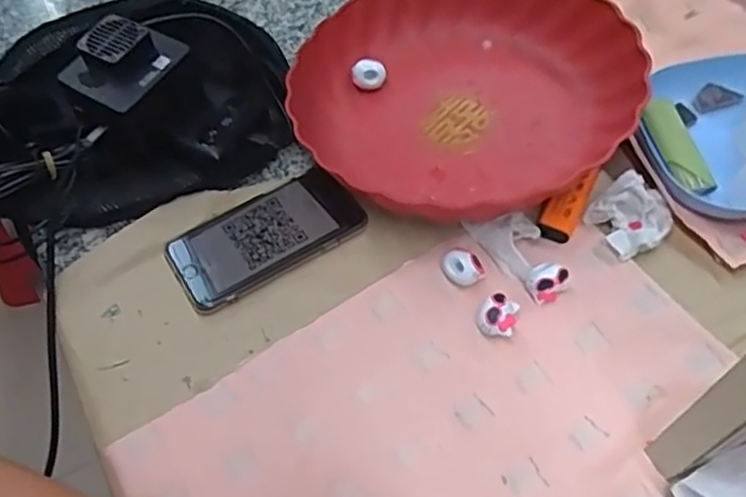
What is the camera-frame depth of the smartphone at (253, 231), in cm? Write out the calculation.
Edge pixels: (178, 282), (347, 190)
True size parallel to the image plane: about 13.8 cm
Size in pixels = sqrt((347 - 178)^2 + (282 - 190)^2) = 192 px
Focal length: about 670 px
Depth = focal length * true size / size in pixels = 670 * 13.8 / 192 = 48.2 cm
